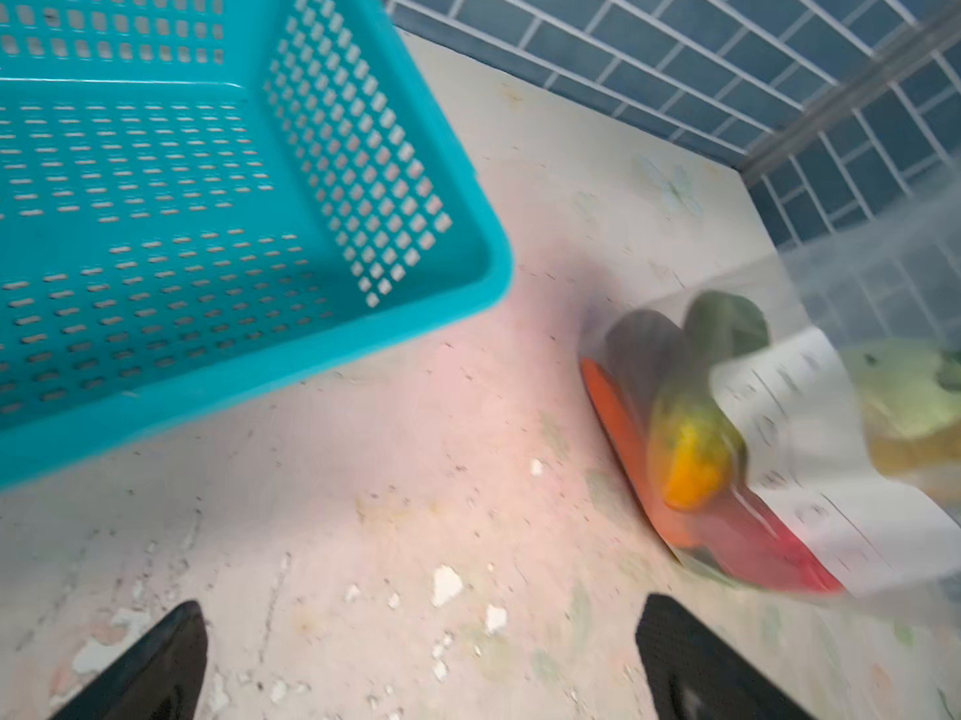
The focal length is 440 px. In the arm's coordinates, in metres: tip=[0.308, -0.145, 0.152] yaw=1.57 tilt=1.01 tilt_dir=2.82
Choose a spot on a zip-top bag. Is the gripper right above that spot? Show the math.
Zip-top bag: at (821, 450)
Going straight down, the gripper lands at: (278, 609)
Error right in the picture ≈ 0.226 m
Error up in the picture ≈ 0.063 m
Picture right, in the arm's axes = (cos(yaw), sin(yaw)) = (cos(1.57), sin(1.57)) = (0.001, 1.000)
Picture up, in the arm's axes = (-sin(yaw), cos(yaw)) = (-1.000, 0.001)
Move = error right × picture right + error up × picture up = 0.226 × (0.001, 1.000) + 0.063 × (-1.000, 0.001) = (-0.063, 0.226) m
Target = tip + move = (0.308, -0.145) + (-0.063, 0.226) = (0.245, 0.081) m
Length of the move = √((-0.063)² + 0.226²) = 0.235 m
Lined up (within 0.02 m)? 0.235 ≥ 0.02, so no
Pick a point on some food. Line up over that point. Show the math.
Food: at (690, 471)
Going straight down, the gripper lands at: (278, 609)
Error right in the picture ≈ 0.216 m
Error up in the picture ≈ 0.065 m
Picture right, in the arm's axes = (cos(yaw), sin(yaw)) = (cos(1.57), sin(1.57)) = (0.001, 1.000)
Picture up, in the arm's axes = (-sin(yaw), cos(yaw)) = (-1.000, 0.001)
Move = error right × picture right + error up × picture up = 0.216 × (0.001, 1.000) + 0.065 × (-1.000, 0.001) = (-0.065, 0.216) m
Target = tip + move = (0.308, -0.145) + (-0.065, 0.216) = (0.243, 0.071) m
Length of the move = √((-0.065)² + 0.216²) = 0.226 m
Lined up already (within 0.02 m)? 0.226 ≥ 0.02, so no
